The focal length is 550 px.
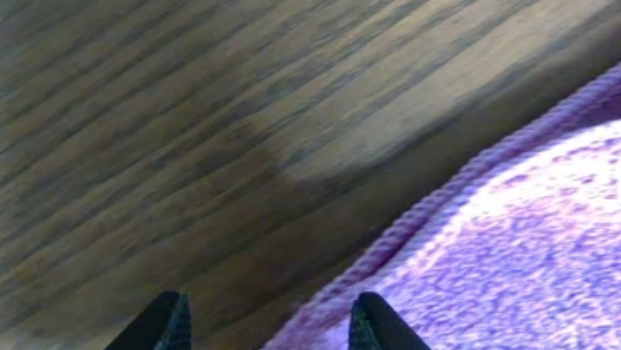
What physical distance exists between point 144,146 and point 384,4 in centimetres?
6.4

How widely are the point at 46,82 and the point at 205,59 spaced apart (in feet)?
0.121

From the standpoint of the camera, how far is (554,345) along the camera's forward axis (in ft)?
0.418

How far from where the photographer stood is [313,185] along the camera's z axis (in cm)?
12.5

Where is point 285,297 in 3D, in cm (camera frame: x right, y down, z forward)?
(-0.6, 2.7, 12.5)

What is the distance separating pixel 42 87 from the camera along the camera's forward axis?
118 millimetres

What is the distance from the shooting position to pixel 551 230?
0.126m

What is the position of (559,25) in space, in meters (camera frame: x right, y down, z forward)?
(0.058, -0.035, 0.129)

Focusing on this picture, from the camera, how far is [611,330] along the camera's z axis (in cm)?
12.7

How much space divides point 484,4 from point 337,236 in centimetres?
6.4

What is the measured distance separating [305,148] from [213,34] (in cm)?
3.4

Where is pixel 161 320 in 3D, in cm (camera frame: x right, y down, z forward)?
(-2.2, 2.2, 8.2)

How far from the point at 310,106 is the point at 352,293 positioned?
0.139 feet

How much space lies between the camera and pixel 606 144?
0.123 metres

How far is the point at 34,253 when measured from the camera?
0.391 feet

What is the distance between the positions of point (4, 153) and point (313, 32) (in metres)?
0.076

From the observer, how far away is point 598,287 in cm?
12.7

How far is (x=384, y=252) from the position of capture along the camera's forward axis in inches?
4.81
